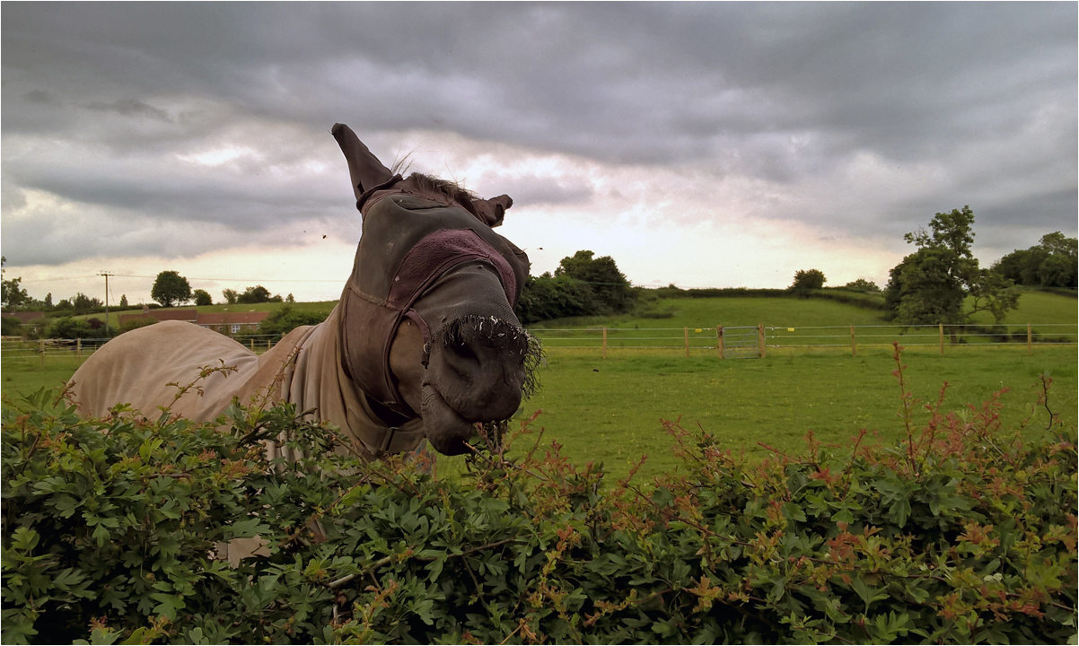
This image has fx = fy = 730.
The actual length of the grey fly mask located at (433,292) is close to 0.79 metres.
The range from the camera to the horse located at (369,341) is 1.70 metres.
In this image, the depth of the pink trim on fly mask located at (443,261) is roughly 1.67 metres.
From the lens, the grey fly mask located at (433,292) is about 1.66 metres away.
